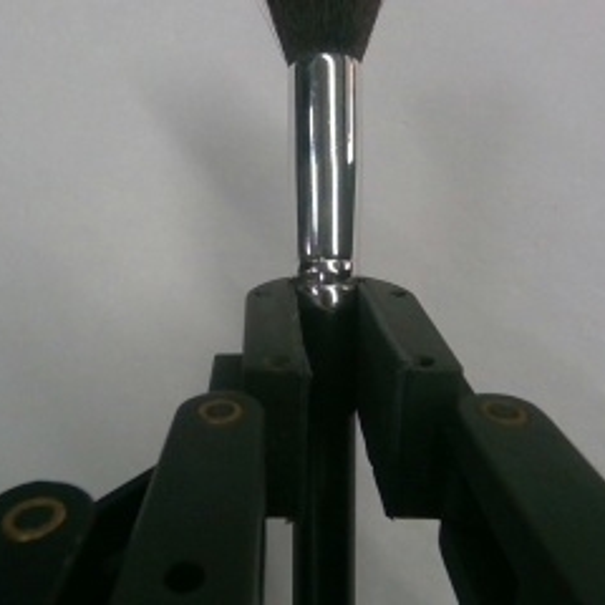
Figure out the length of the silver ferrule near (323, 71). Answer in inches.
Around 1.6 in
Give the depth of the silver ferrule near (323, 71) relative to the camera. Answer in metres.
Around 0.087 m
